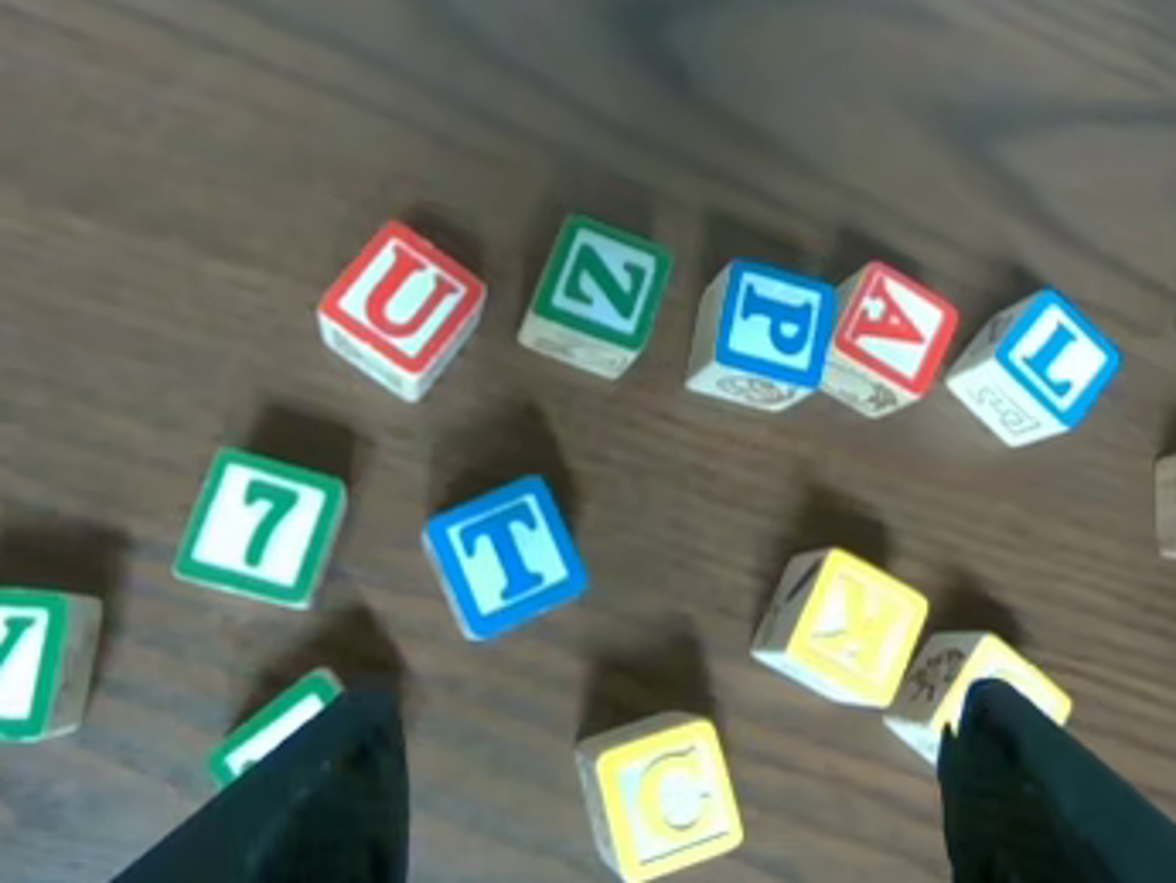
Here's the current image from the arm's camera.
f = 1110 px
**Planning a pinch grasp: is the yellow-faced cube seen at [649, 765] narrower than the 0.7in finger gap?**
no

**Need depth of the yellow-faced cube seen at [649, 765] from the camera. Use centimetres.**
25.5cm

